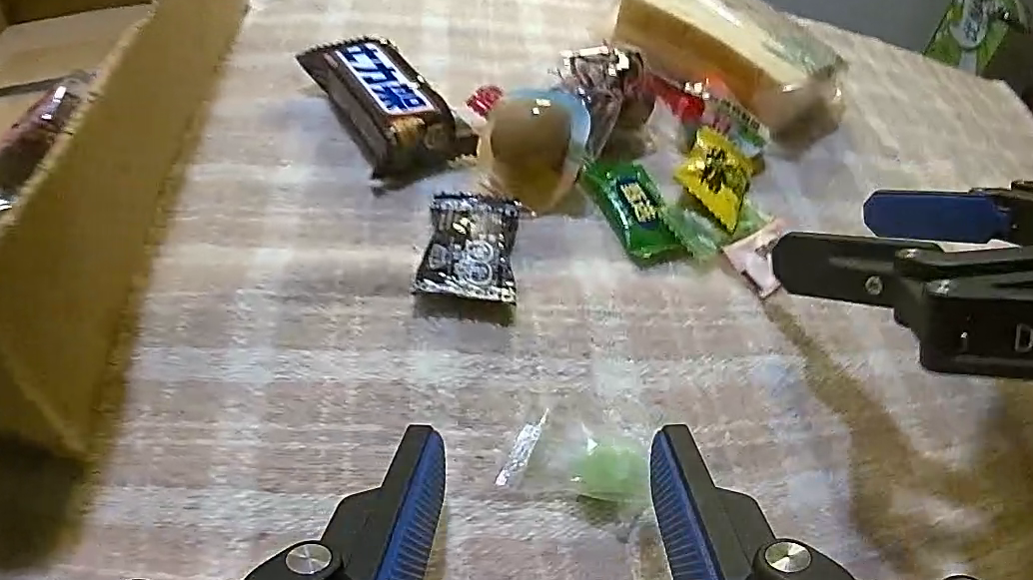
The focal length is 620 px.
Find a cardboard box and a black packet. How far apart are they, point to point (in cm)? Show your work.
Cardboard box: pixel (91, 178), depth: about 11.2 cm
Black packet: pixel (467, 248), depth: about 17.2 cm
Difference across the image: about 8.4 cm
Depth difference = 17.2 - 11.2 = 6.0 cm
Straight-line distance = sqrt(difference across the image^2 + depth difference^2) = sqrt(8.4^2 + 6.0^2) = 10.3 cm
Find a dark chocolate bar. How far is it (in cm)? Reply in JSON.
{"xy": [381, 99], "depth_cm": 19.5}
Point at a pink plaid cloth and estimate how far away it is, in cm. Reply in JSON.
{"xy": [259, 377], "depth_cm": 14.1}
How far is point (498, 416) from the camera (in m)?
0.149
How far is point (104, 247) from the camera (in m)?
0.124
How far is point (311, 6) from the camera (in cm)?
26.5
